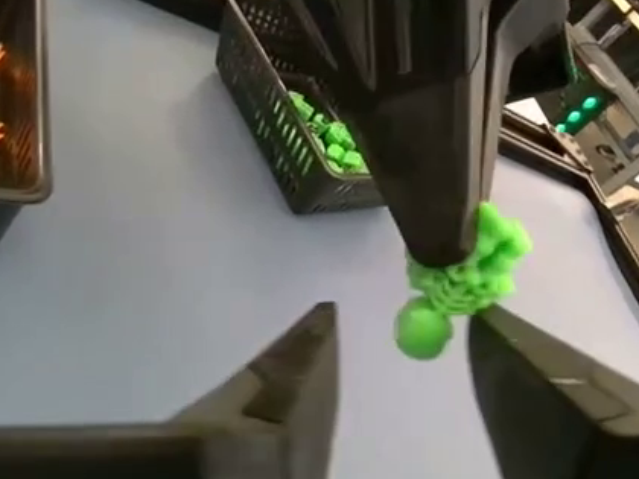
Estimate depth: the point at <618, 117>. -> It's about 309.8 centimetres away.
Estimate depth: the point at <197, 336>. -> It's about 22.2 centimetres away.
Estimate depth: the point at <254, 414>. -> It's about 6.1 centimetres away.
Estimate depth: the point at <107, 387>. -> It's about 19.1 centimetres away.
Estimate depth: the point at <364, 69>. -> It's about 10.7 centimetres away.
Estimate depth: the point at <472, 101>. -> It's about 9.8 centimetres away.
